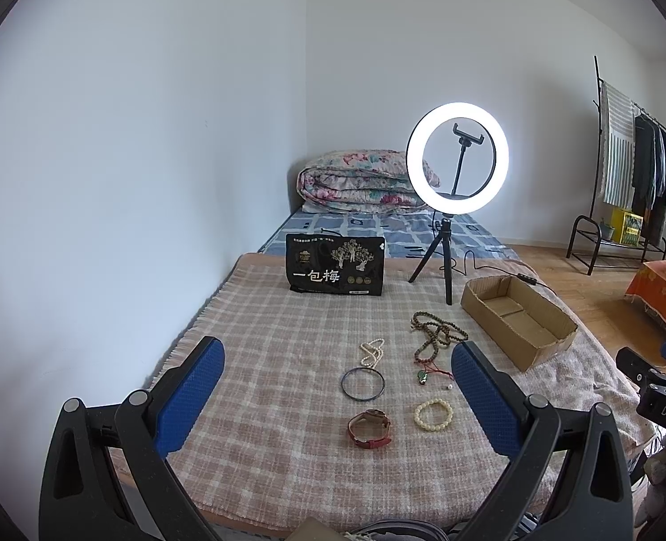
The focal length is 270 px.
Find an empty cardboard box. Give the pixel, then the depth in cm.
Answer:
(519, 322), 51.9 cm

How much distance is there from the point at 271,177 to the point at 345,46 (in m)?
1.197

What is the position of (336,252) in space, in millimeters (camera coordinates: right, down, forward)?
(8, -43, 644)

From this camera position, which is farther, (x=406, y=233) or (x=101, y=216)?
(x=406, y=233)

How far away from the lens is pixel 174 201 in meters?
0.488

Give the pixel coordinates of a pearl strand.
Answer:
[372, 352]

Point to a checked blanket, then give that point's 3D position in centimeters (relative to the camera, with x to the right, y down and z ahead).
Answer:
(263, 338), at (-13.7, 13.4, 51.9)

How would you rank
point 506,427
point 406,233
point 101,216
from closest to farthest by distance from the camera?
point 506,427 < point 101,216 < point 406,233

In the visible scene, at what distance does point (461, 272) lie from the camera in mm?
761

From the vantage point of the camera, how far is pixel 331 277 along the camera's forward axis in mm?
662

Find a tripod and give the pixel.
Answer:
[457, 182]

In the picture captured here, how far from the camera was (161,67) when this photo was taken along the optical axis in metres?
0.340

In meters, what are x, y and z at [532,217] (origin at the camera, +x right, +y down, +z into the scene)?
(1.619, -0.416, 1.771)

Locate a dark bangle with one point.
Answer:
(363, 383)

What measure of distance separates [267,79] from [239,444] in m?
1.156

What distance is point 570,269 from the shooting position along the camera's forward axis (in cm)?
145.8

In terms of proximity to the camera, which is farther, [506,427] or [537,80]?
[537,80]

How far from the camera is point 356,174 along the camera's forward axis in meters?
1.326

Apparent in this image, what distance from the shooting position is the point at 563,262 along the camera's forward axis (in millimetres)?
1550

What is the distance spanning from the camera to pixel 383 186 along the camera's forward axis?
1.355 meters

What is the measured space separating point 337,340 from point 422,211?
114.4cm

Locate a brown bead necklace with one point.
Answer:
(437, 334)

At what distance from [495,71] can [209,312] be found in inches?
87.26
